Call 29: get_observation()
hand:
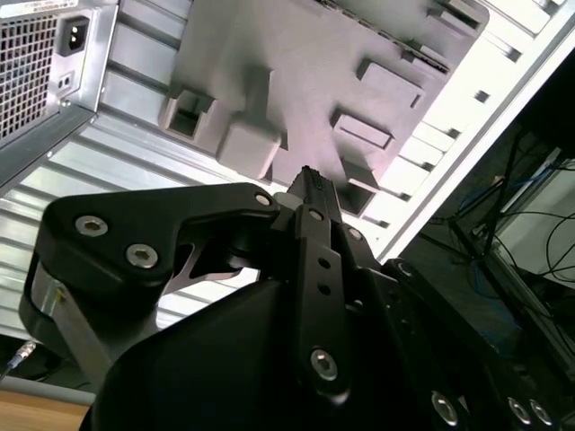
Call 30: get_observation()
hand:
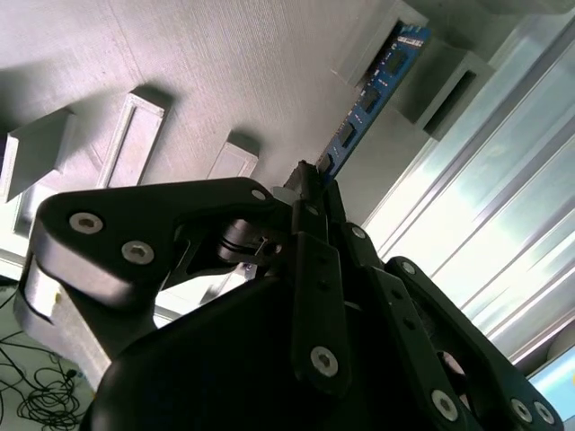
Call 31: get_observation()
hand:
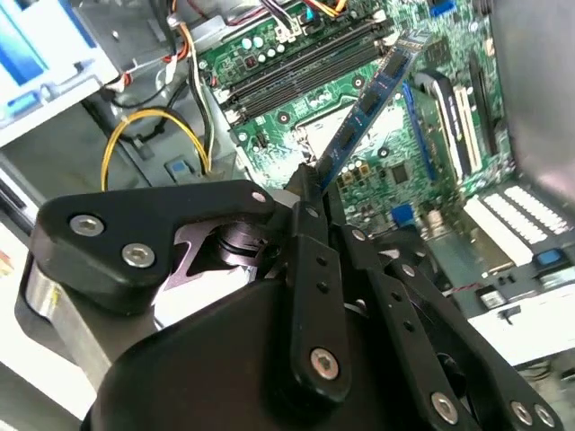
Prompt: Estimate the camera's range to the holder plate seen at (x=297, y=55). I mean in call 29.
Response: I'd say 29.3 centimeters.

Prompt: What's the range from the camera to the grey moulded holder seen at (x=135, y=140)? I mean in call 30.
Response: Depth: 16.4 centimeters.

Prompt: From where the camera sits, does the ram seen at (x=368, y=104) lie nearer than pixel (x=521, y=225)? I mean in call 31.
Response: yes

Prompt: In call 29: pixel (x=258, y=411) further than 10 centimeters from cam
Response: no

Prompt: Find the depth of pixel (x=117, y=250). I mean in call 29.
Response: The camera is 7.4 centimeters from pixel (x=117, y=250).

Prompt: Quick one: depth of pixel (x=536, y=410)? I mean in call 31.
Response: Roughly 8.3 centimeters.

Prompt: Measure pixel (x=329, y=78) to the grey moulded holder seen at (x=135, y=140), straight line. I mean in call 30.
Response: The distance is about 9.4 centimeters.

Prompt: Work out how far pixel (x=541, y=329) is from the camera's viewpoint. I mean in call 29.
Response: Its depth is about 101.6 centimeters.

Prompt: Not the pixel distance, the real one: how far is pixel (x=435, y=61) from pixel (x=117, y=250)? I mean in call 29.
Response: Best guess: 27.9 centimeters.

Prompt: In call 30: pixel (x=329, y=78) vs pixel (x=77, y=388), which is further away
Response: That would be pixel (x=77, y=388).

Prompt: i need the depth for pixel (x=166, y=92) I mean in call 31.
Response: Roughly 32.9 centimeters.

